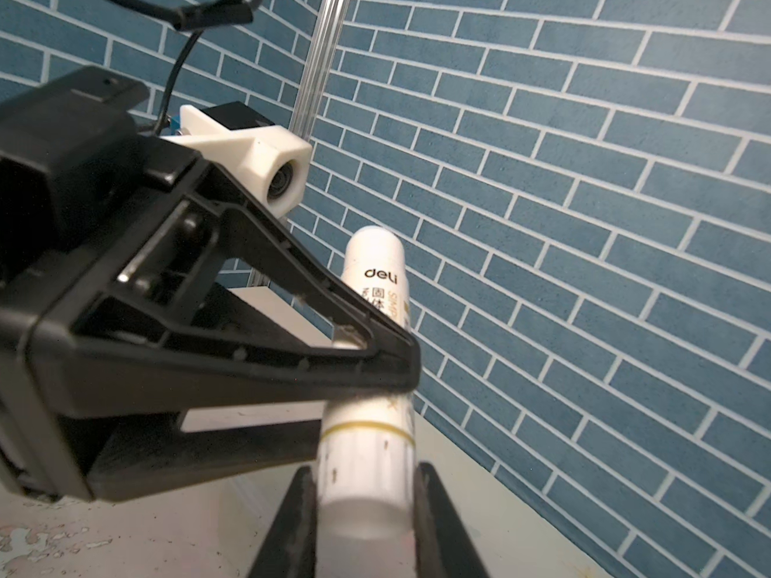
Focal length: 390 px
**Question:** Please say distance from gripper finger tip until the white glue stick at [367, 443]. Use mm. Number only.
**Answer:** 11

